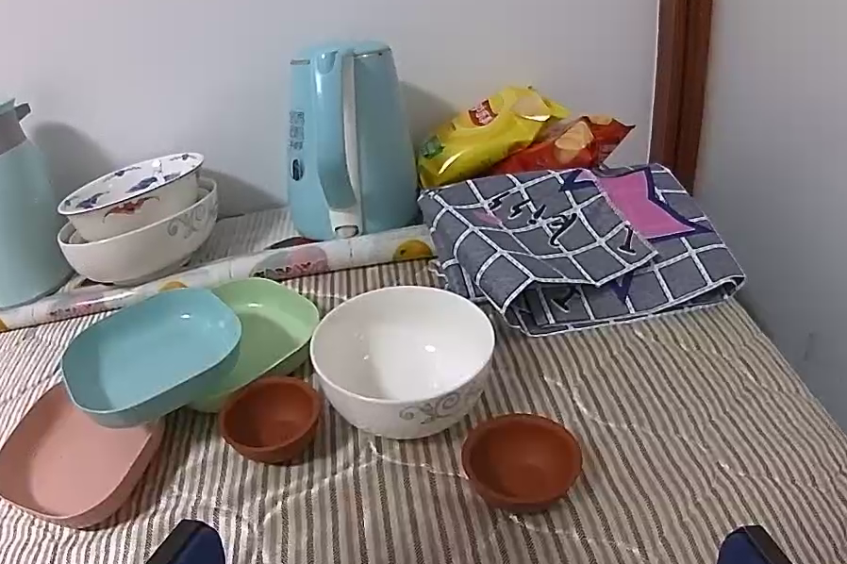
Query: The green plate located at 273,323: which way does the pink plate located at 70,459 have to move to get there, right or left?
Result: right
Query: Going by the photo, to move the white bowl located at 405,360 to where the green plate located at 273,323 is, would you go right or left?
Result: left
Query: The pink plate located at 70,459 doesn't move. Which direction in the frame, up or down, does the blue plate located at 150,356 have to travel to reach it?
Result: down
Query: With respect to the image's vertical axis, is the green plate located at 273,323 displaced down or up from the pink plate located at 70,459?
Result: up
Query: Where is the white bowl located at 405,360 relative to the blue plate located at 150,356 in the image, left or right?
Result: right
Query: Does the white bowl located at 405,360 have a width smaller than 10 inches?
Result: yes
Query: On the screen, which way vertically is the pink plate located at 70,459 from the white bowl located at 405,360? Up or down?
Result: down
